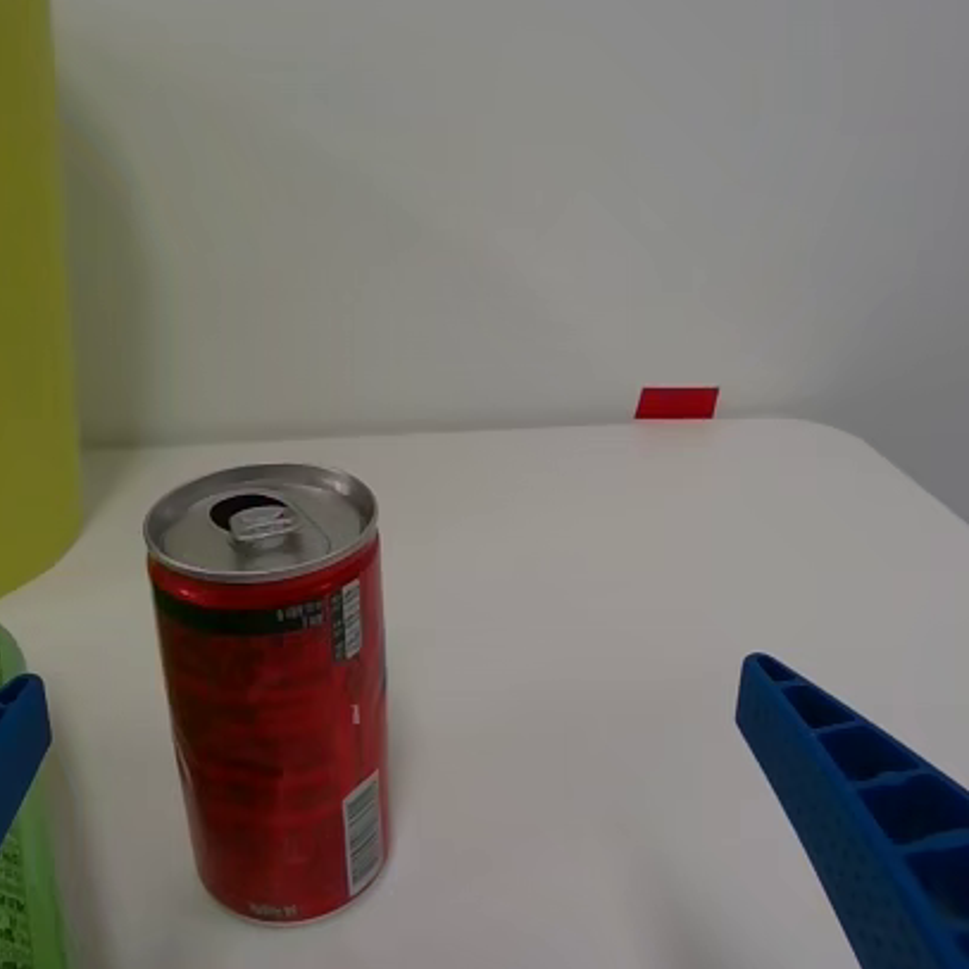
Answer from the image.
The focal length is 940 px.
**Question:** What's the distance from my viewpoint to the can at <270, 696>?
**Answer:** 0.199 metres

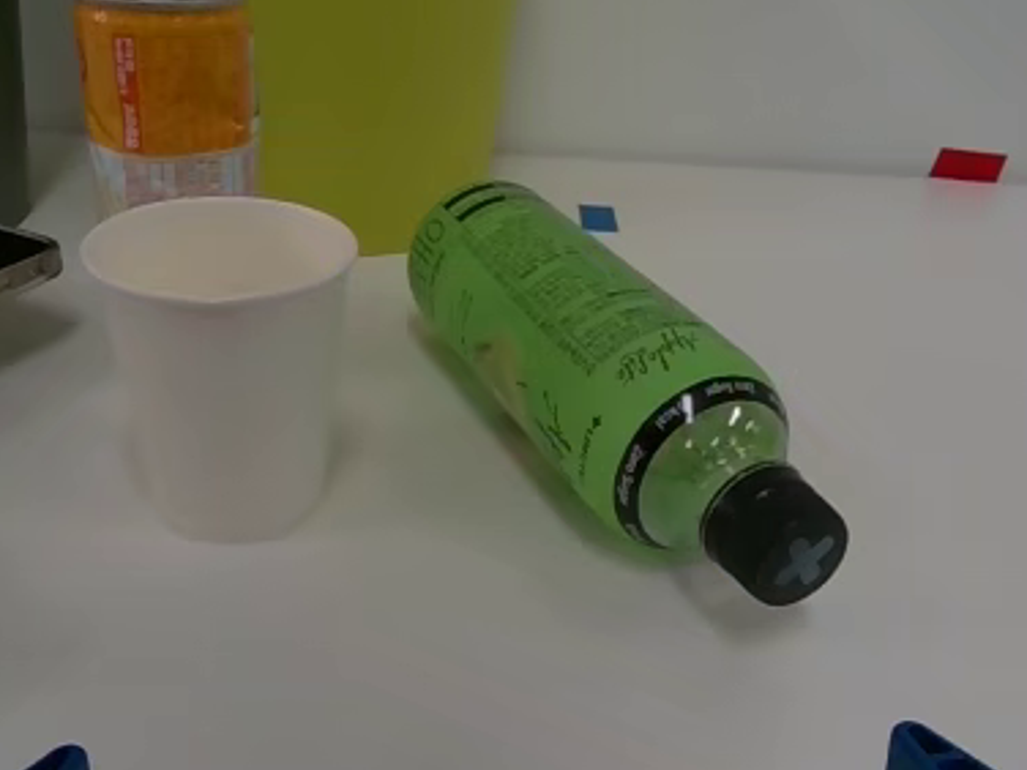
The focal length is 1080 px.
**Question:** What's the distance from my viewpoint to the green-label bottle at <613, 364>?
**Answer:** 0.296 metres

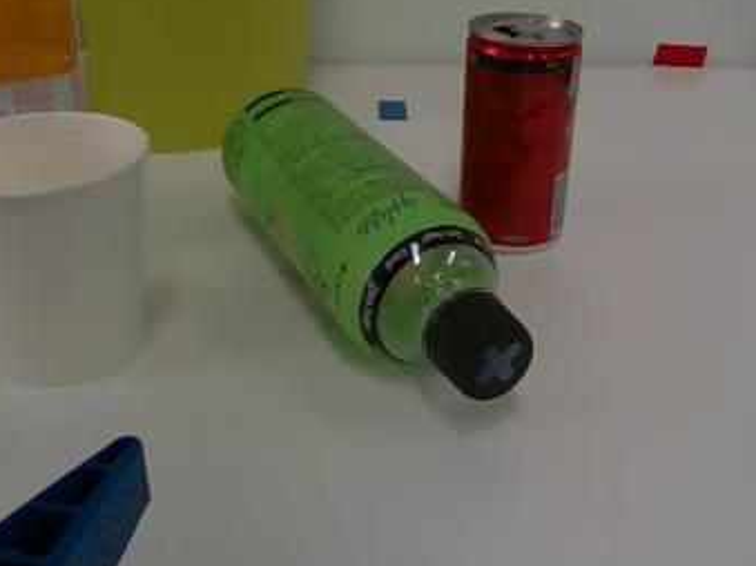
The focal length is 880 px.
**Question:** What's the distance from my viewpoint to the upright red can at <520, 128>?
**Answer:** 0.387 metres

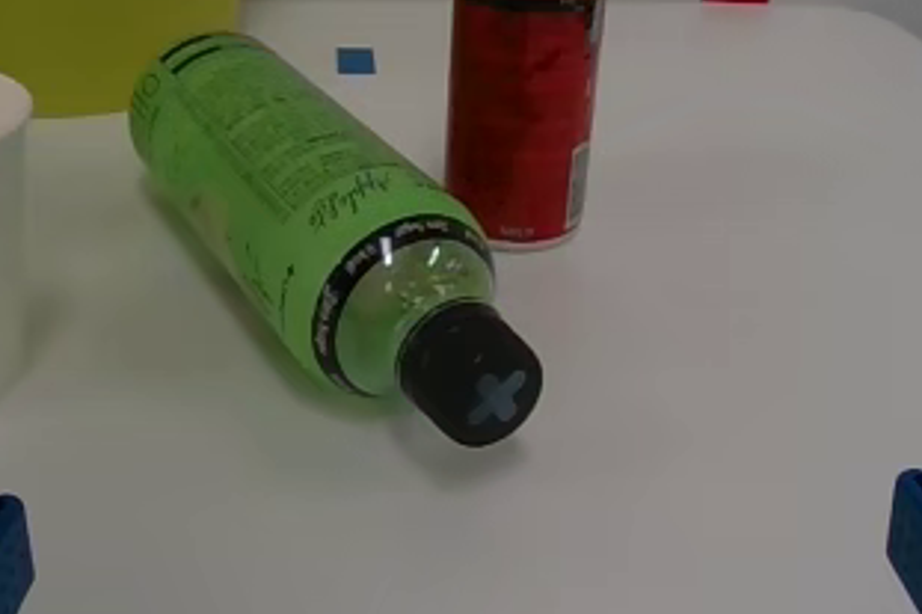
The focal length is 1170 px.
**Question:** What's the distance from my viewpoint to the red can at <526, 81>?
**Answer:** 0.387 metres

